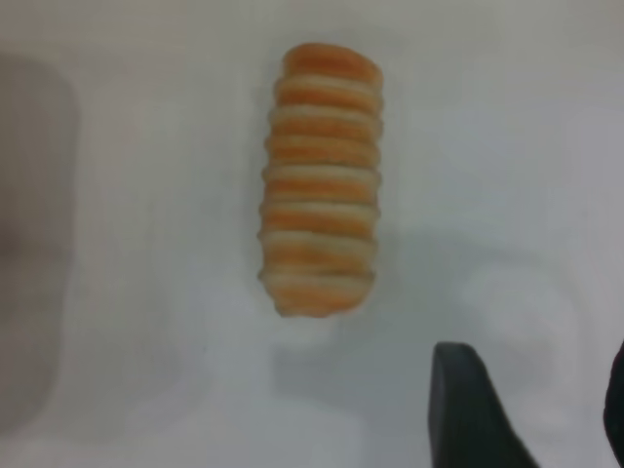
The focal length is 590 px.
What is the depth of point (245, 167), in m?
0.343
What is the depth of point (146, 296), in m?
0.333
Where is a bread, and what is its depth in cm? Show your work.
Pixel: (319, 212)
Edges: (313, 316), (329, 45)
Size in pixels = √((329 − 313)² + (316 − 45)²) = 271 px
True size ≈ 14.4 cm
Depth = focal length × true size ÷ size in pixels = 590 × 14.4 ÷ 271 = 31.4 cm
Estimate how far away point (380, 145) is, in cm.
34.8
